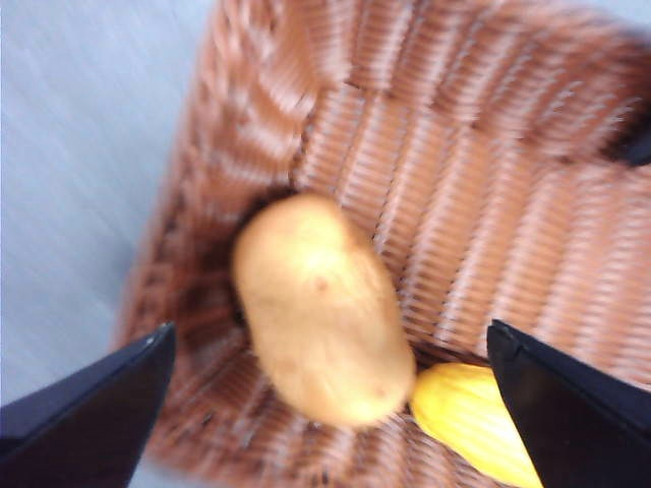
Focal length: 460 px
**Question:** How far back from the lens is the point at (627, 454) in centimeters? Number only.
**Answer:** 6.9

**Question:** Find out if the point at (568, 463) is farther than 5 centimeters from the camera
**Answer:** yes

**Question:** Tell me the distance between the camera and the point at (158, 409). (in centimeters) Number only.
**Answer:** 10.0

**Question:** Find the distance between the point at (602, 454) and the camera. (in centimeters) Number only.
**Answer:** 7.5

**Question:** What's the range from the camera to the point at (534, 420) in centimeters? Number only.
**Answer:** 9.6

